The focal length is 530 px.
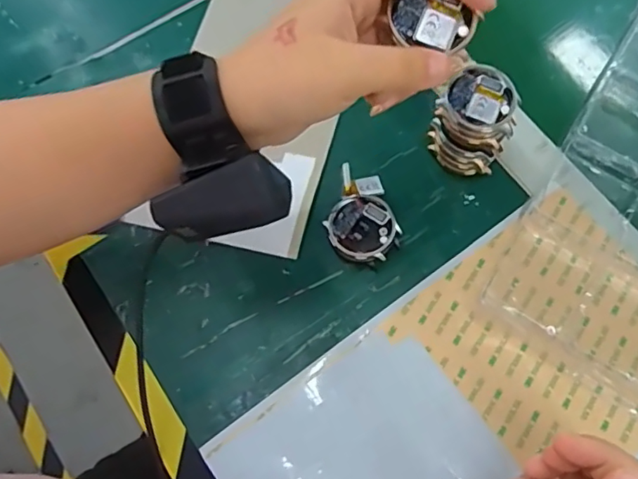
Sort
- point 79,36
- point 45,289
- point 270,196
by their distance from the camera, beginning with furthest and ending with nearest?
point 45,289 > point 79,36 > point 270,196

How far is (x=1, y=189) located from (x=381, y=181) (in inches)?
8.93

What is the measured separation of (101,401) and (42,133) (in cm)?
89.7

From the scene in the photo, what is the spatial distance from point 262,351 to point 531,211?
8.15 inches

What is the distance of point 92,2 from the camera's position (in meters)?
0.476

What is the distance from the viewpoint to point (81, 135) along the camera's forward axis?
0.987 ft

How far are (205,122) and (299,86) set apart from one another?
5.1cm

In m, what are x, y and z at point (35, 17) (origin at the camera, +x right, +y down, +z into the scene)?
(-0.225, -0.176, 0.476)

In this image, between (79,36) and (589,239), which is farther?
(79,36)

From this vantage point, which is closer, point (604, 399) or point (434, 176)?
point (604, 399)

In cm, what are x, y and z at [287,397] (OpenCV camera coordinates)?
(-1.9, 10.0, 32.9)

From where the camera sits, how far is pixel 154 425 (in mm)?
328

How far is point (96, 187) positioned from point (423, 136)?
8.59 inches

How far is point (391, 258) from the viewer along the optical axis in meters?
0.360

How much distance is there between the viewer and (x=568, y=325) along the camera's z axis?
324 mm

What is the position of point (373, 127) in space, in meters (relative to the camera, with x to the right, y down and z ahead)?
(0.042, -0.082, 0.397)

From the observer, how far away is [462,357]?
32.6 cm

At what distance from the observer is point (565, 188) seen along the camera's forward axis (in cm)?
36.0

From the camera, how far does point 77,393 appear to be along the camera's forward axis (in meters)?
1.086

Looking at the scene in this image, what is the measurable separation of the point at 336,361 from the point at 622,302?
193 millimetres

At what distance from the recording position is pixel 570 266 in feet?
1.109

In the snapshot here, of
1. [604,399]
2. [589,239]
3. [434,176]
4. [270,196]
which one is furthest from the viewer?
[434,176]

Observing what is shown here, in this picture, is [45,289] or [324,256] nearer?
[324,256]
